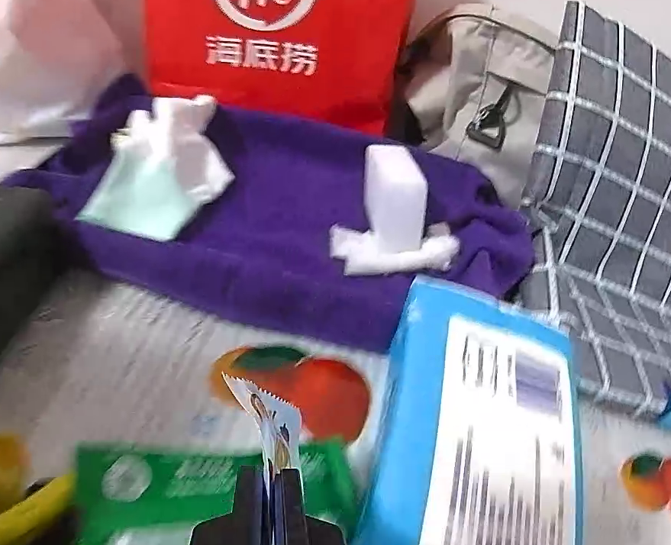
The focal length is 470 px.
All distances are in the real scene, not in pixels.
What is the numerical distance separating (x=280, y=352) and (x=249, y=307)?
0.097ft

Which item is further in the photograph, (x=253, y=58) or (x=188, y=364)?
(x=253, y=58)

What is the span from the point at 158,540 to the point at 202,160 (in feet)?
0.874

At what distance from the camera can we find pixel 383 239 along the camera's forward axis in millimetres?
310

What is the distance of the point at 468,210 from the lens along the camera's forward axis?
0.335 meters

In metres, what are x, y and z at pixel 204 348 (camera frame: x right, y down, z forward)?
(-0.070, 0.040, 0.244)

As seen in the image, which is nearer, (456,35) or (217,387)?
(217,387)

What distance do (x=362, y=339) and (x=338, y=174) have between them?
18.5 centimetres

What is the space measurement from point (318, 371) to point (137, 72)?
0.369m

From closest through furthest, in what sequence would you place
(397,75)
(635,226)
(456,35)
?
1. (635,226)
2. (456,35)
3. (397,75)

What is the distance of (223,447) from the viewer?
203mm

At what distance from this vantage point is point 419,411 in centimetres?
17.0

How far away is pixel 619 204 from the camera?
0.326 meters

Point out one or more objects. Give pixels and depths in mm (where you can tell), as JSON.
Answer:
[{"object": "grey bag", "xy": [480, 87], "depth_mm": 380}, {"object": "small fruit-printed sachet", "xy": [270, 427]}, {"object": "towel", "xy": [282, 240], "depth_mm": 317}, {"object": "blue pack", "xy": [480, 453], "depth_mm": 160}]

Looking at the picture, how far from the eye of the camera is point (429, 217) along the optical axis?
359 millimetres

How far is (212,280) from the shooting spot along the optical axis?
0.818 feet

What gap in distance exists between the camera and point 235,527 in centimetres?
8.4

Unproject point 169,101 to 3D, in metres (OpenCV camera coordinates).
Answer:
(-0.121, -0.136, 0.329)
